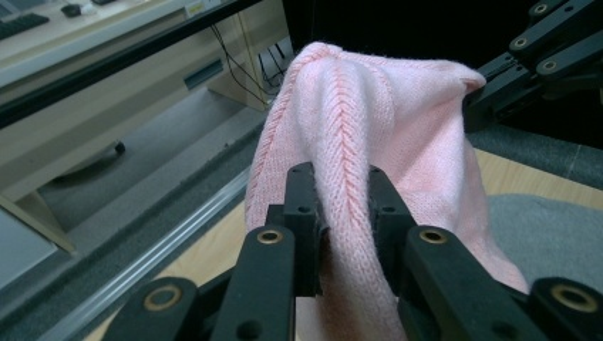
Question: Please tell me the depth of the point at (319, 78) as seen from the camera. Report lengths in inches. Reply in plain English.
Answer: Relative to the camera, the point at (319, 78) sits at a depth of 5.0 in.

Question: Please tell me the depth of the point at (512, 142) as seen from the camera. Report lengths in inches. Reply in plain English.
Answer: Relative to the camera, the point at (512, 142) sits at a depth of 46.7 in.

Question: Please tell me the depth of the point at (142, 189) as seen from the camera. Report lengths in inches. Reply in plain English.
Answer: Relative to the camera, the point at (142, 189) sits at a depth of 58.1 in.

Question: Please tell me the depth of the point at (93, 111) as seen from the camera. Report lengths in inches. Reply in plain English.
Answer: Relative to the camera, the point at (93, 111) sits at a depth of 45.4 in.

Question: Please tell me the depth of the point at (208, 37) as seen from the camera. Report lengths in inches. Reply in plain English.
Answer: Relative to the camera, the point at (208, 37) sits at a depth of 53.7 in.

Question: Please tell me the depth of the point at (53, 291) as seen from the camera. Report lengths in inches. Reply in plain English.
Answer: Relative to the camera, the point at (53, 291) sits at a depth of 46.0 in.

